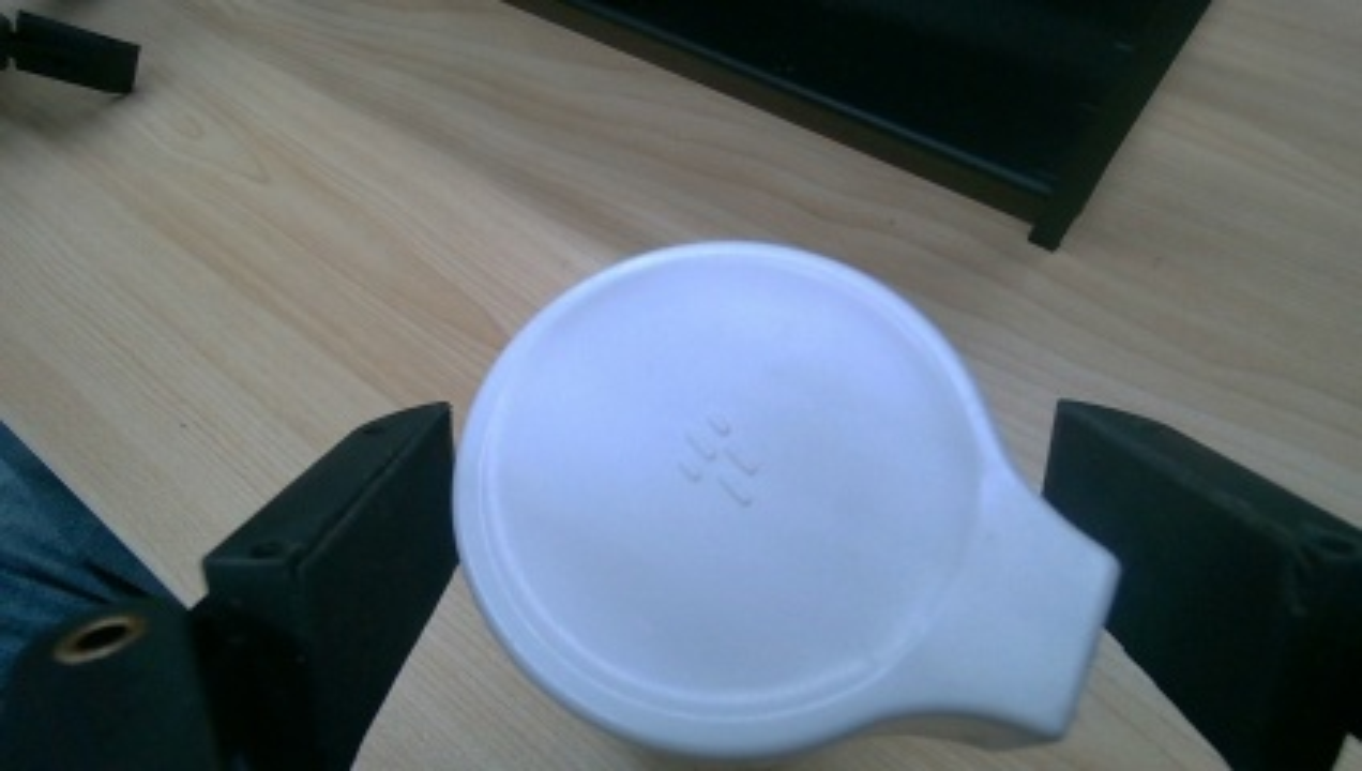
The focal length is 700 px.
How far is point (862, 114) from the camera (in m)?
0.254
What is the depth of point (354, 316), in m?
0.251
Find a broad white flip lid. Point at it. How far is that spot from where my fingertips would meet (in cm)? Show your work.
Where the fingertips would meet: pixel (735, 426), depth ~ 11.2 cm
Broad white flip lid: pixel (772, 567), depth ~ 7.1 cm
Forward = object depth - fingertip depth = 7.1 - 11.2 = -4.1 cm
Right of the fingertips ~ 0.1 cm
Down from the fingertips ~ 1.2 cm
Distance = sqrt(forward**2 + right**2 + down**2) = sqrt((-4.1)**2 + 0.1**2 + 1.2**2) = 4.3 cm
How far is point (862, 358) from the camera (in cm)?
7.9
